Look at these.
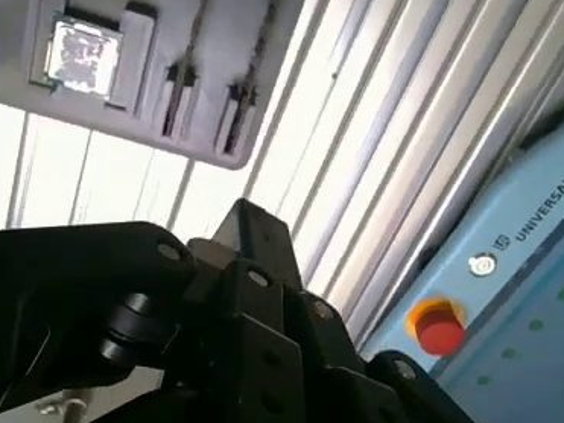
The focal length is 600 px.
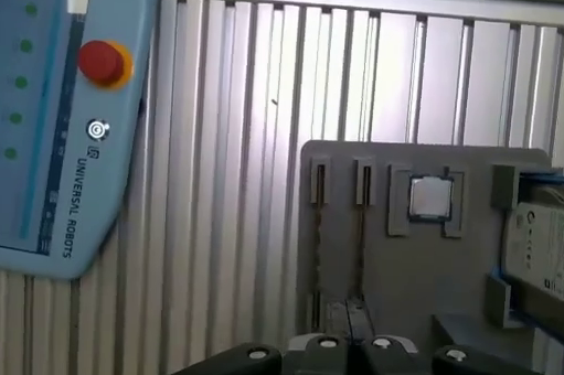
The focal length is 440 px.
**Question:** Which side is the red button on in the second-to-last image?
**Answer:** right

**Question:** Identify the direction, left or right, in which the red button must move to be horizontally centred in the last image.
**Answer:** right

